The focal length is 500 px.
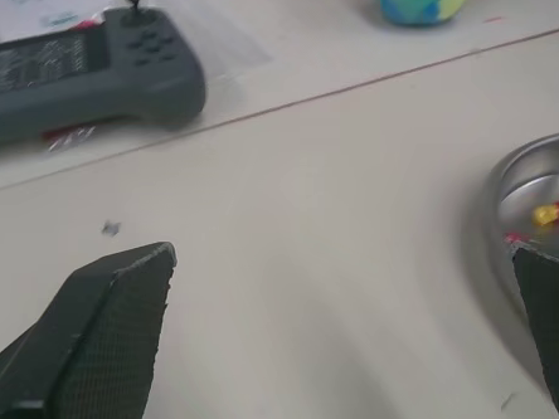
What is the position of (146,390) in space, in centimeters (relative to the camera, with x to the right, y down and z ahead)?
(-2.3, 3.1, 8.6)

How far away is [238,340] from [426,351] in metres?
0.066

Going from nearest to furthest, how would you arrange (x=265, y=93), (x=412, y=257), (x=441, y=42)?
1. (x=412, y=257)
2. (x=265, y=93)
3. (x=441, y=42)

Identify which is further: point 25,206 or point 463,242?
point 25,206

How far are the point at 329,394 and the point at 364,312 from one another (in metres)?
0.035

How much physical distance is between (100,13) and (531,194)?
309 millimetres

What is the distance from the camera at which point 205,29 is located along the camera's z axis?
0.364m

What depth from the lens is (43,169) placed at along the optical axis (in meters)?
0.261

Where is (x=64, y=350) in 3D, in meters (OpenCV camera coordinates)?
(-0.026, 0.017, 0.062)

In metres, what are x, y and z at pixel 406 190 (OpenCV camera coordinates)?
(0.059, -0.009, 0.229)

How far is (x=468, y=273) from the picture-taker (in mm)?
193

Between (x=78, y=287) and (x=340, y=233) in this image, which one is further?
(x=340, y=233)

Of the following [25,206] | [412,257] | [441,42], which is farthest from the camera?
[441,42]

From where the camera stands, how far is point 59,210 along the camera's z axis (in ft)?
0.779

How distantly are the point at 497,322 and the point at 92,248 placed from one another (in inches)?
6.60

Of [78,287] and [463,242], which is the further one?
[463,242]

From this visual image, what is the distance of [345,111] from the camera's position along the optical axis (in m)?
0.280

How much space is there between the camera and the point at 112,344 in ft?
0.235

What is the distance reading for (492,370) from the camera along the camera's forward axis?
6.44 inches

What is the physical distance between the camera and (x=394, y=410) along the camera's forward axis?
0.515 feet

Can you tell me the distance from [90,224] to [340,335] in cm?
12.6

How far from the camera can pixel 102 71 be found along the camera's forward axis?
0.254 metres

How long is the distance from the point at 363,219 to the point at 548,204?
3.35 inches
